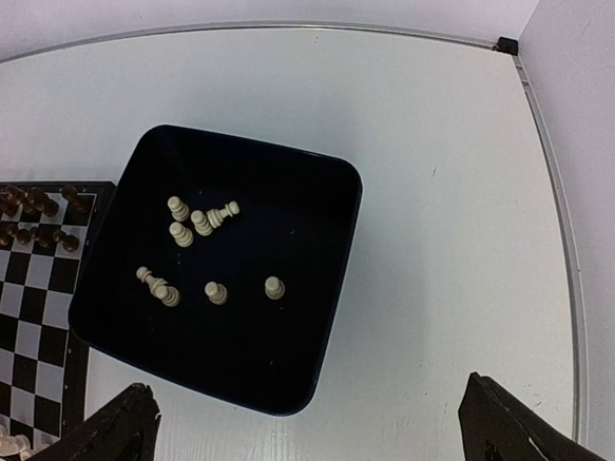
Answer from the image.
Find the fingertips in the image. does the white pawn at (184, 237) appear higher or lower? higher
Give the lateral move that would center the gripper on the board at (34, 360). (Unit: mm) 242 mm to the left
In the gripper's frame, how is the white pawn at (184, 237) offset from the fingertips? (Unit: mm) 102 mm to the left, 51 mm down, 193 mm forward
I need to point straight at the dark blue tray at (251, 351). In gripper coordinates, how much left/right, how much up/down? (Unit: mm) 43 mm to the left, 118 mm down
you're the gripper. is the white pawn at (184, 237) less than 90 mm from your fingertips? nope
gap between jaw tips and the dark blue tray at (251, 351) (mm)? ~183 mm
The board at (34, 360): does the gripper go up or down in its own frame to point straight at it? down
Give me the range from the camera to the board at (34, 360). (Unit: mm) ~240 mm
